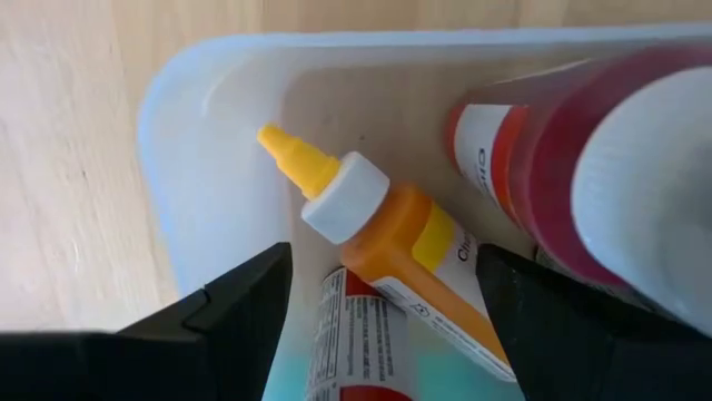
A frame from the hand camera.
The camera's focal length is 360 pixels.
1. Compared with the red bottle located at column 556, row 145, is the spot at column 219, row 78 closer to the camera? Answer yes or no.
No.
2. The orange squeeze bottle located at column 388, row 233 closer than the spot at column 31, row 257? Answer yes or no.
Yes.
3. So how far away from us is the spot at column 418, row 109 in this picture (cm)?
Roughly 11.8 centimetres.
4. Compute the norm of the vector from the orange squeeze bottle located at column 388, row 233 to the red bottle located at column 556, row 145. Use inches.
Roughly 1.9 inches.
